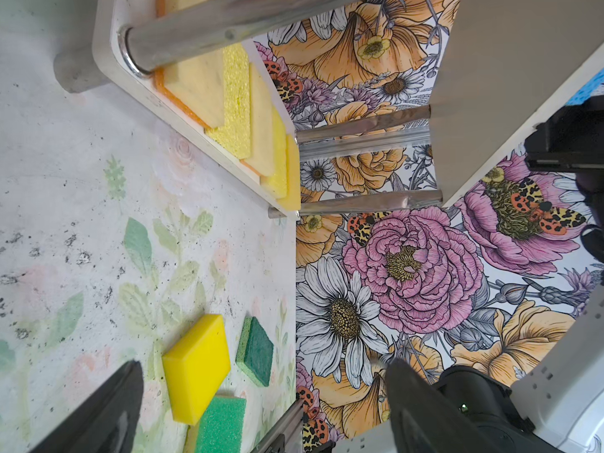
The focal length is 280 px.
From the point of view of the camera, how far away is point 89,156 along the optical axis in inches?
7.90

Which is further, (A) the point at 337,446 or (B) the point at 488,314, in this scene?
(B) the point at 488,314

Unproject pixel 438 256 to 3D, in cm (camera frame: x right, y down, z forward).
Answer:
(37.4, 7.6, 84.9)

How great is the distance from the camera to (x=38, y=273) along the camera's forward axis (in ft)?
0.532

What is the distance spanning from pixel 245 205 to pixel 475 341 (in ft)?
2.240

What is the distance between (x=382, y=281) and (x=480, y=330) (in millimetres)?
251

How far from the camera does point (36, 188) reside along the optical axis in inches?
6.38

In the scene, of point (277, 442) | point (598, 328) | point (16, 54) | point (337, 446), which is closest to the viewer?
point (16, 54)

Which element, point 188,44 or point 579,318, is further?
point 579,318

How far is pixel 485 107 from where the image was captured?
0.331m

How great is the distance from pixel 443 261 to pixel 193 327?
2.414ft

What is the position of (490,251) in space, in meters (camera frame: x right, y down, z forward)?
(0.494, 0.061, 0.826)

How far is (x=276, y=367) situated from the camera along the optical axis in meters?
0.613

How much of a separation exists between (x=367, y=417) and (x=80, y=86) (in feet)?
2.929

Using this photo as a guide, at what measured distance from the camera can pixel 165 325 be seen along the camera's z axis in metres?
0.276

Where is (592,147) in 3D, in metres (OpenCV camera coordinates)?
(0.244, -0.063, 0.272)

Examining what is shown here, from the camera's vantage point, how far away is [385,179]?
0.941 metres

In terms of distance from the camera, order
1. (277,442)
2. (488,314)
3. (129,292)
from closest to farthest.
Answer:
(129,292) → (277,442) → (488,314)

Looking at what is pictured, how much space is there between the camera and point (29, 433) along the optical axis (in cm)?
15.4

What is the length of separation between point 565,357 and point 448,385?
0.417 ft

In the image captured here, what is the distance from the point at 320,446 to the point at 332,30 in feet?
3.167

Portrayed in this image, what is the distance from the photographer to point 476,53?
0.341m

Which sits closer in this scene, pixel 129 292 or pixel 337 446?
pixel 129 292
